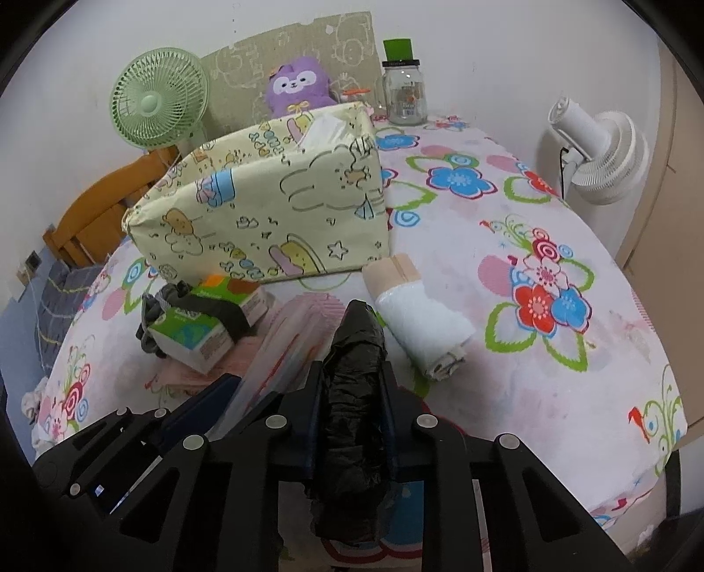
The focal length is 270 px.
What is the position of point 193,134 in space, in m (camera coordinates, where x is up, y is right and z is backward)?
(0.356, -0.333, -0.427)

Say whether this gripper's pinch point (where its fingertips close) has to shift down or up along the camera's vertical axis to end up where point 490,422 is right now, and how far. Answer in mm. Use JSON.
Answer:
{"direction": "down", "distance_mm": 26}

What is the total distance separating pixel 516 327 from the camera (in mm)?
146

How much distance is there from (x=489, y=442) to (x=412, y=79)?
537 millimetres

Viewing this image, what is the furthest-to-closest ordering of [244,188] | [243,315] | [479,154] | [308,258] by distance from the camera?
[479,154] → [308,258] → [243,315] → [244,188]

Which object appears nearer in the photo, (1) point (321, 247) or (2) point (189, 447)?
(2) point (189, 447)

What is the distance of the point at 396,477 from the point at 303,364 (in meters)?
0.084

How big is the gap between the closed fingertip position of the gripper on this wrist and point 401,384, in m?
0.030

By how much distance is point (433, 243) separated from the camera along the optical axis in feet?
0.672

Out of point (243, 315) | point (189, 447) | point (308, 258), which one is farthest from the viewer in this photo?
point (308, 258)

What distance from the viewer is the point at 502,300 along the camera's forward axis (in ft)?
0.524

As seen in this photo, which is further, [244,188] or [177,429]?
[244,188]

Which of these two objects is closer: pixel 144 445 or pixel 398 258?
pixel 144 445

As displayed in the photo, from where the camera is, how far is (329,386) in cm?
10.0

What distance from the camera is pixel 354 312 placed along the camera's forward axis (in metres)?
0.127

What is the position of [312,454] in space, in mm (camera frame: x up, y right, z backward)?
(-43, -11, -68)

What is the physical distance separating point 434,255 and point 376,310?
0.216 feet

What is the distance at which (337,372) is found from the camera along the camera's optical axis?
0.103 metres

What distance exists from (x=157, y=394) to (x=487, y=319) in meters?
0.241

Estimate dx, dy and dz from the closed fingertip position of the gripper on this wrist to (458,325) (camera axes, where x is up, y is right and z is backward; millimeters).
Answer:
(24, 56, -5)

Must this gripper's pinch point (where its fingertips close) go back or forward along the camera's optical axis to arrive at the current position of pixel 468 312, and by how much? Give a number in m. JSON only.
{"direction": "forward", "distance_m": 0.031}

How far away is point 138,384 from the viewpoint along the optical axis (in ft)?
0.552

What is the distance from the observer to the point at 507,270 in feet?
0.570

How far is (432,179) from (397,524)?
310mm

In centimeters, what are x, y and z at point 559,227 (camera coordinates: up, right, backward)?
(7.1, 20.0, -19.4)

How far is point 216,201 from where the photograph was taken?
14.3 cm

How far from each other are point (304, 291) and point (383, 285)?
0.195ft
